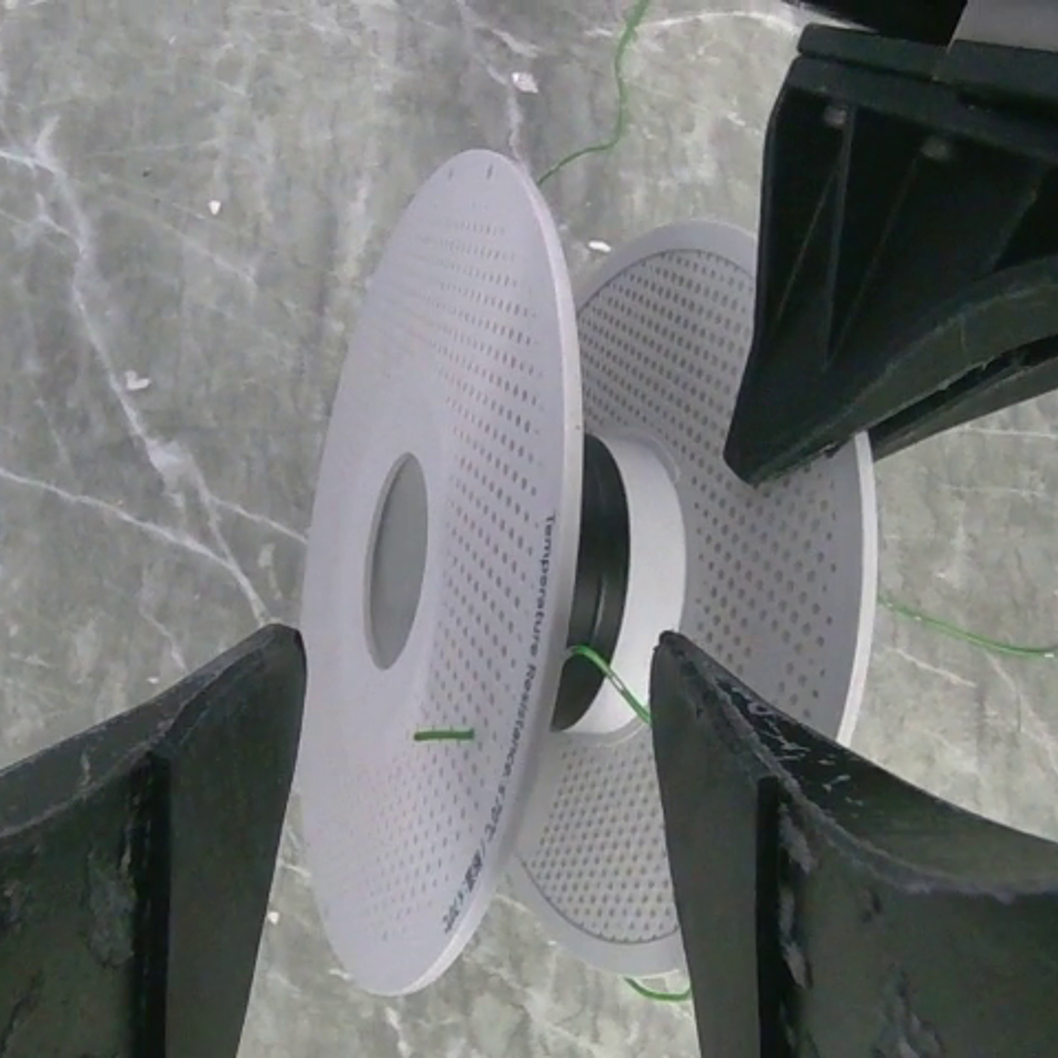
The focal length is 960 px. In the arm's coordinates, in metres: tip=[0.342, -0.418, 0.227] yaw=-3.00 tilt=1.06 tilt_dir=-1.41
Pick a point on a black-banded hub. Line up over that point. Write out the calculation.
Black-banded hub: at (600, 569)
Spot straight below the gripper: (481, 651)
Offset right in the image ~ 0.023 m
Offset up in the image ~ 0.022 m
Image right, in the arm's axes = (cos(yaw), sin(yaw)) = (cos(-3.00), sin(-3.00)) = (-0.990, -0.141)
Image up, in the arm's axes = (-sin(yaw), cos(yaw)) = (0.141, -0.990)
Move = offset right * image right + offset up * image up = 0.023 * (-0.990, -0.141) + 0.022 * (0.141, -0.990) = (-0.020, -0.025) m
New position = tip + move = (0.342, -0.418) + (-0.020, -0.025) = (0.322, -0.443) m
Length of the move = sqrt((-0.020)**2 + (-0.025)**2) = 0.032 m
Lined up already (within 0.02 m)? 0.032 >= 0.02, so no
